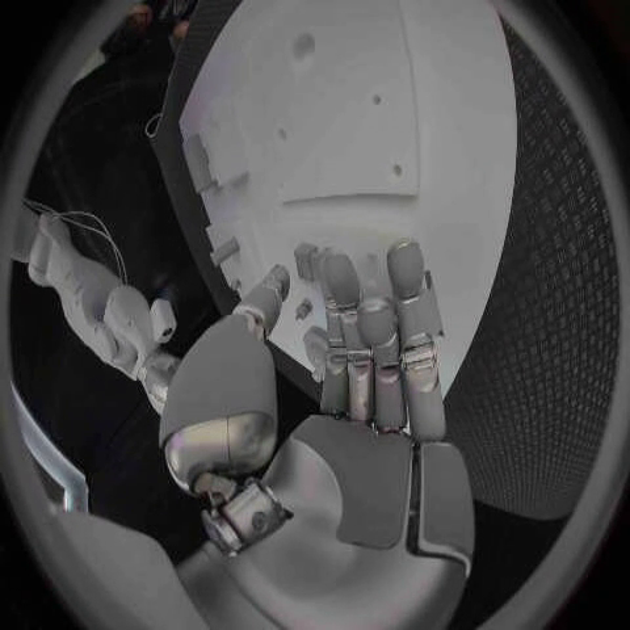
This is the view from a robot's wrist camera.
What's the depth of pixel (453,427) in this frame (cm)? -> 15.1 cm
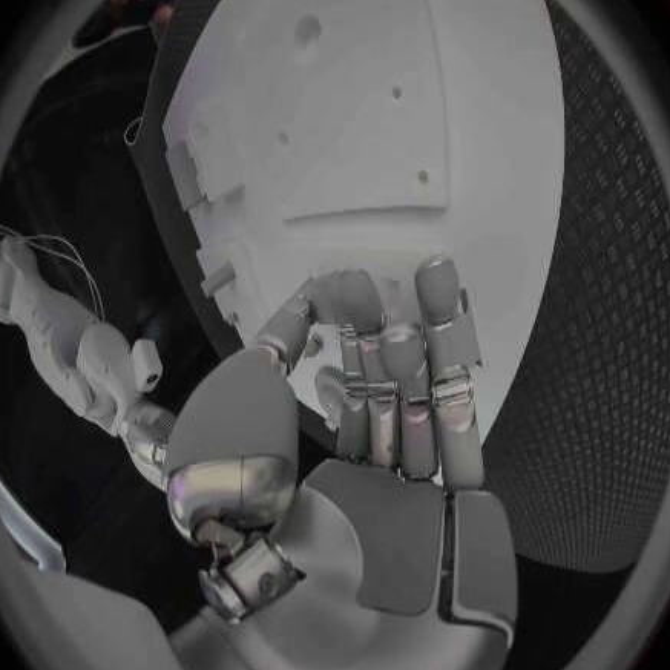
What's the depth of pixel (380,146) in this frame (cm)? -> 7.8 cm
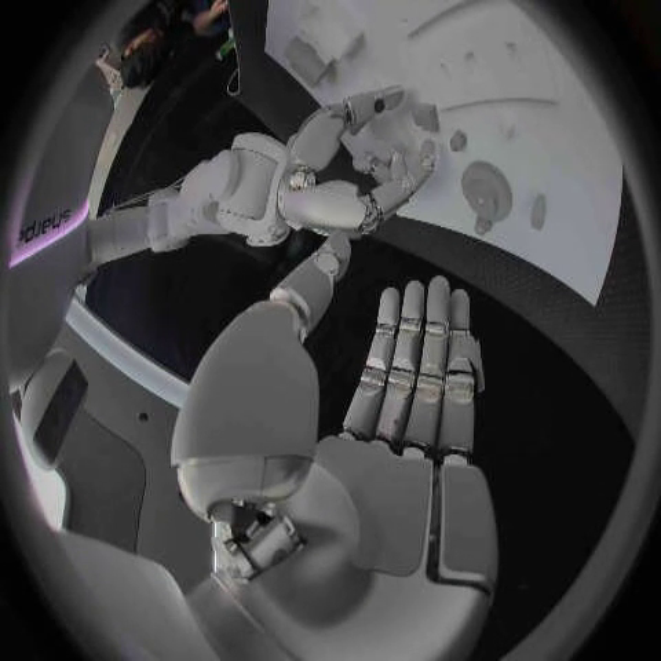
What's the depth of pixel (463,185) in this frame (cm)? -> 16.1 cm
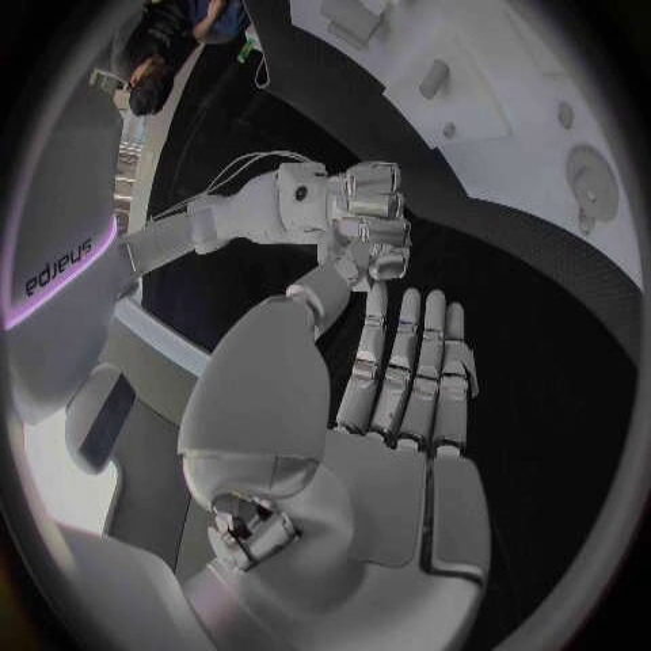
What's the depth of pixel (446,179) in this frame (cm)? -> 32.0 cm
